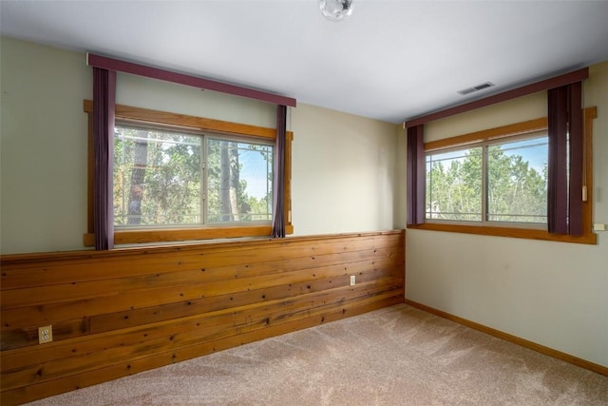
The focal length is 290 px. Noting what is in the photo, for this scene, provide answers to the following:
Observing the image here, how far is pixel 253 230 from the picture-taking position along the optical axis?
302cm

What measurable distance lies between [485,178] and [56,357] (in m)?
4.32

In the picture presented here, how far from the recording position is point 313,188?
135 inches

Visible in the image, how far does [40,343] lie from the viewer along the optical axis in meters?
2.09

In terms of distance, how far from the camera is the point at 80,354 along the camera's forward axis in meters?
2.20

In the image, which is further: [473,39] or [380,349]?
[380,349]

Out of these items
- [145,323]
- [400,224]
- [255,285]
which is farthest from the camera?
[400,224]

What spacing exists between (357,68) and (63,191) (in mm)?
2588

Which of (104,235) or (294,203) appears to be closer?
(104,235)

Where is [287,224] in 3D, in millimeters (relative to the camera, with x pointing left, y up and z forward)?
(186, -244, 3219)

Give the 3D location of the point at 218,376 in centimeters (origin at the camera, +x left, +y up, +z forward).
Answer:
(71, -142, 236)

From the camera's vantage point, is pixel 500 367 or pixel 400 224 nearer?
pixel 500 367

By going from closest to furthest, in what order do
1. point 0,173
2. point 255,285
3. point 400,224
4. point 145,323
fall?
point 0,173 < point 145,323 < point 255,285 < point 400,224

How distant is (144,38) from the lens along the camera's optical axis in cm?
207

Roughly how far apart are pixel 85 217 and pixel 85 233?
128 mm

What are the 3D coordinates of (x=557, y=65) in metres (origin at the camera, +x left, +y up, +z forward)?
(-2.15, 1.17, 2.44)

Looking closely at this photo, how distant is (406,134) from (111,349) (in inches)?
162

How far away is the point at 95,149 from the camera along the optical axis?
7.39 ft

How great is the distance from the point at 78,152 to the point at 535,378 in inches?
161

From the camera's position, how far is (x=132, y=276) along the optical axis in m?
2.39

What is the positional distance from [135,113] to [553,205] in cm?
379

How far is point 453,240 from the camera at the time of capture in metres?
3.52

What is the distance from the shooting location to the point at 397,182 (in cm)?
424
